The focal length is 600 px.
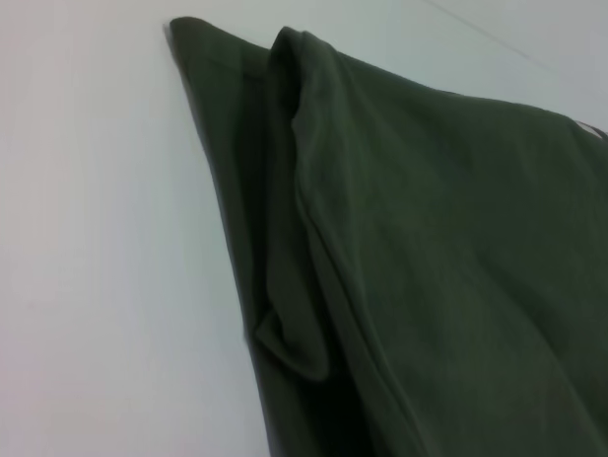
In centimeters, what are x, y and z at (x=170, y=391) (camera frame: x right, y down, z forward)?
(-4.0, 4.9, 18.3)

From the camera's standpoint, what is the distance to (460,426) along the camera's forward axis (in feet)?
0.79

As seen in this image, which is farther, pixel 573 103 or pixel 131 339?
pixel 573 103

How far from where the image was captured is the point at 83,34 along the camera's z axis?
0.749ft

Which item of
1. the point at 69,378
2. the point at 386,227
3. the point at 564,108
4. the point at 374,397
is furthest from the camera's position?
the point at 564,108

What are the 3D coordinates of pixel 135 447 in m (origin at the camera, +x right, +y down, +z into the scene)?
(-0.047, 0.061, 0.169)

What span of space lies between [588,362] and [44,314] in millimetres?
270

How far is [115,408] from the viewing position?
17.1 cm

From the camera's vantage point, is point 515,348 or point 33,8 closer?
point 33,8

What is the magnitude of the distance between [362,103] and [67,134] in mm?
151

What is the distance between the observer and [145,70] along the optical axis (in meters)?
0.24

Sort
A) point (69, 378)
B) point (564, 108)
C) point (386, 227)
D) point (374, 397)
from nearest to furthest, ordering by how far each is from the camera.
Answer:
point (69, 378), point (374, 397), point (386, 227), point (564, 108)

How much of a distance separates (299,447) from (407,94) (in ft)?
0.68

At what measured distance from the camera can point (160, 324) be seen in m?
0.19

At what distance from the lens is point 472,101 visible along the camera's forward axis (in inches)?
14.59

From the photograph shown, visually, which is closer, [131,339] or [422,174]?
[131,339]

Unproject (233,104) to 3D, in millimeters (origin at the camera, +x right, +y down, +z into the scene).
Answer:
(-30, -53, 256)

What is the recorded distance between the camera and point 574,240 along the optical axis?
0.36 meters

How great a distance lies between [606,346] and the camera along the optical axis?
1.092 ft

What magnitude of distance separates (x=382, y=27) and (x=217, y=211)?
202 millimetres

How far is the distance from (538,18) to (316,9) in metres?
0.30

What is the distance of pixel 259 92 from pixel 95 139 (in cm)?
8.6

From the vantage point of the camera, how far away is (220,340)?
7.89 inches
